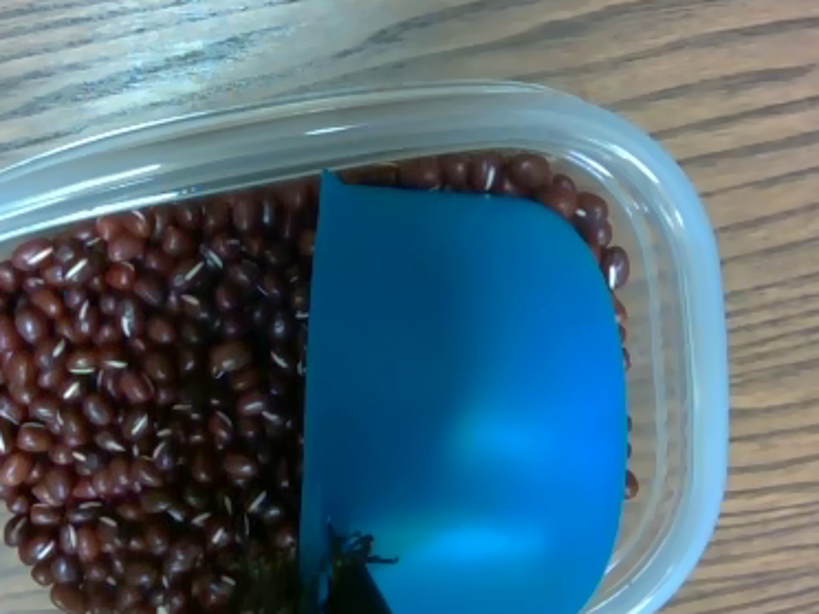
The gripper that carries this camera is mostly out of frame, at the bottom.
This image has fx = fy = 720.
Prompt: The blue scoop, relative to the gripper: left side or right side?
[A] left [B] right
Response: B

Prompt: How far is the blue scoop beyond where the jaws currently end, along the gripper axis?
[A] 0.011 metres [B] 0.022 metres [C] 0.006 metres
Response: B

